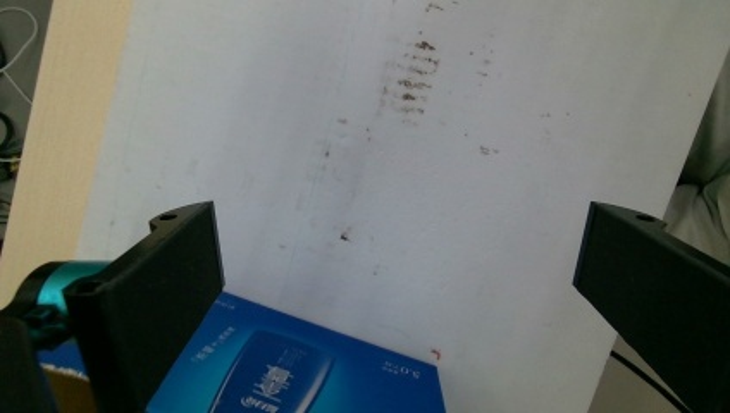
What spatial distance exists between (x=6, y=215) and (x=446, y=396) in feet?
4.611

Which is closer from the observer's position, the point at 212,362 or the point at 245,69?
the point at 212,362

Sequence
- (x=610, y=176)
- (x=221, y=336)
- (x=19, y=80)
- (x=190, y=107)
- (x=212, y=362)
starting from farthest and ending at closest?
(x=19, y=80), (x=190, y=107), (x=610, y=176), (x=221, y=336), (x=212, y=362)

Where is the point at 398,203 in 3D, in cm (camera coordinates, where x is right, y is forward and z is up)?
(2.9, 33.2, 0.2)

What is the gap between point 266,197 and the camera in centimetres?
34.1

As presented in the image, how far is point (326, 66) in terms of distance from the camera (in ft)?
1.073

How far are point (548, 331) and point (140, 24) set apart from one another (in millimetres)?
460

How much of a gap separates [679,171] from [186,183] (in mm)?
432

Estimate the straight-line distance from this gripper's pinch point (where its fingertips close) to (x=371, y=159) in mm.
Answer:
223

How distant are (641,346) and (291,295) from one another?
0.298 metres

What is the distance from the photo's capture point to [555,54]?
312mm

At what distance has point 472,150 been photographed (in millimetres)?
324

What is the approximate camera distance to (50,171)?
0.374m

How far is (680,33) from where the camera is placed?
30.3 centimetres

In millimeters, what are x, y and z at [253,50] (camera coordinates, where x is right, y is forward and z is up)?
(-99, 331, 139)

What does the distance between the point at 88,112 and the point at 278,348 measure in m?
0.296

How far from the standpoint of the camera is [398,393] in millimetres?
280

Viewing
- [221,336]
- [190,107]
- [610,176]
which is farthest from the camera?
[190,107]

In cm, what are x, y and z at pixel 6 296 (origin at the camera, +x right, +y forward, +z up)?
(-37.6, 39.0, -9.5)

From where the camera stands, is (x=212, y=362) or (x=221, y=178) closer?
(x=212, y=362)

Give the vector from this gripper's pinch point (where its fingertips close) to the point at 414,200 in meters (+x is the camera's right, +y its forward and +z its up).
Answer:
(0.033, 0.217, 0.013)

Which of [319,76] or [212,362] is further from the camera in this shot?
[319,76]

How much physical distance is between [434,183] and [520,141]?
0.266 feet

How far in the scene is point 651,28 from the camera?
30.4 centimetres

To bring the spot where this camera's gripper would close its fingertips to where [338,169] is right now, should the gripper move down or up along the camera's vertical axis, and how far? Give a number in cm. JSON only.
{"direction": "up", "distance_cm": 4.1}

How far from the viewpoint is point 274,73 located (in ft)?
1.087

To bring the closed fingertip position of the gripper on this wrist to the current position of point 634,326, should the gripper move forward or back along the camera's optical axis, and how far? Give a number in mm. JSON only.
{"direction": "back", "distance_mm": 31}
